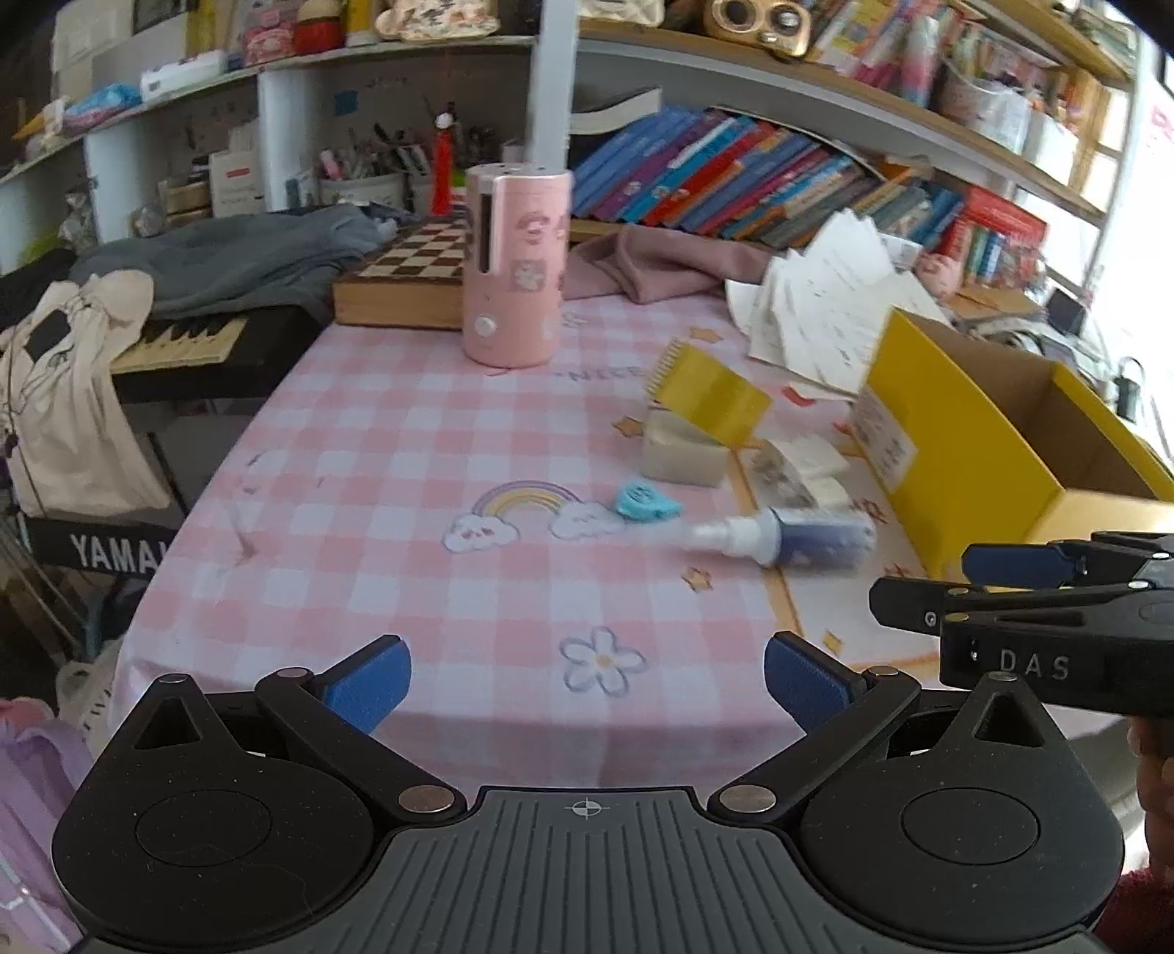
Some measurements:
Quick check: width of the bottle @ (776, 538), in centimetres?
3.2 cm
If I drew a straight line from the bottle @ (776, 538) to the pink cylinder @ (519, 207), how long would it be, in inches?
11.3 in
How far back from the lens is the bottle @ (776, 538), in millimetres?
291 mm
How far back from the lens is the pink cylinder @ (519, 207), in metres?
0.354 m
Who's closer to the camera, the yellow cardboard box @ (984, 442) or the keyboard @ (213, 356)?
The yellow cardboard box
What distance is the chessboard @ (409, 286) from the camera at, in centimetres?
46.3 cm
